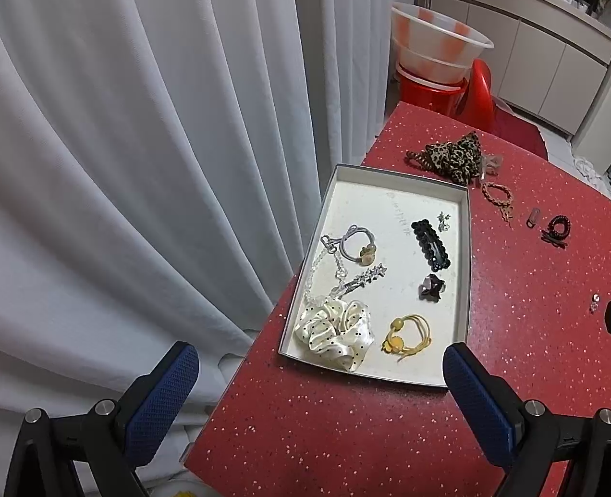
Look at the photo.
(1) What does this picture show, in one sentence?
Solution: Two gripper fingers reach over a speckled red tabletop where a shallow white tray and the surface beside it hold assorted hair accessories, with a pale curtain on the left.
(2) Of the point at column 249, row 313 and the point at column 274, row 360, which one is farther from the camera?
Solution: the point at column 249, row 313
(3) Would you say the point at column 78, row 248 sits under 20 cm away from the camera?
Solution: no
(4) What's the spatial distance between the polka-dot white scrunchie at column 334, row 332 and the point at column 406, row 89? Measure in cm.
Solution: ~123.5 cm
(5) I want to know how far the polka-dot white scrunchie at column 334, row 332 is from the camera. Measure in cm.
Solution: ~30.7 cm
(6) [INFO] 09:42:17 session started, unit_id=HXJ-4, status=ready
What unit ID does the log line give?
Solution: HXJ-4
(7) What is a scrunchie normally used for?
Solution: A scrunchie is normally used to tie back hair.
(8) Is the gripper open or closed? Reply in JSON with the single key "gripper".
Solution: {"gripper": "open"}
